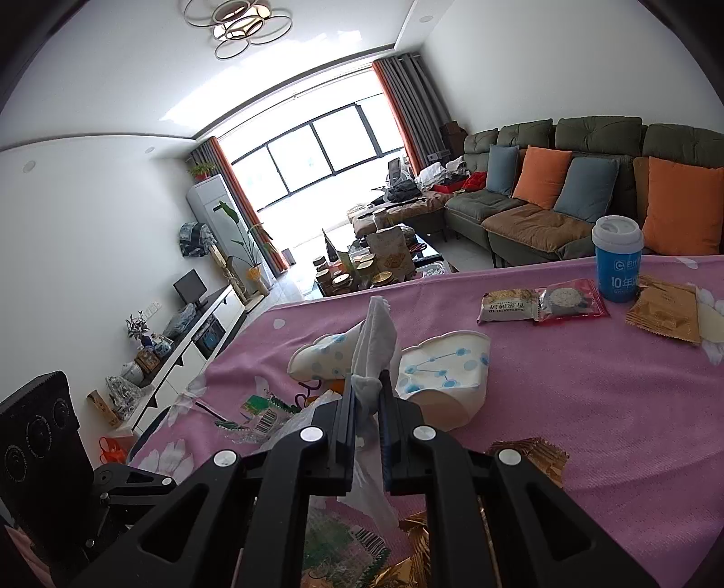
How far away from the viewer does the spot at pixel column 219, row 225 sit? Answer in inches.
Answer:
About 120.6 inches
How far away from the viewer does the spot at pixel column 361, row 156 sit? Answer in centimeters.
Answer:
About 450.1 centimeters
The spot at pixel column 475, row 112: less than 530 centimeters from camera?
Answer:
Yes
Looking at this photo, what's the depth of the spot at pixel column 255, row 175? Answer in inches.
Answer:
About 176.0 inches
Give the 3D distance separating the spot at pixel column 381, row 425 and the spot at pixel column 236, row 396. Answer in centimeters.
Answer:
About 30.3 centimeters
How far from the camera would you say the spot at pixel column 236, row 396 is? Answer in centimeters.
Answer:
About 32.6 centimeters
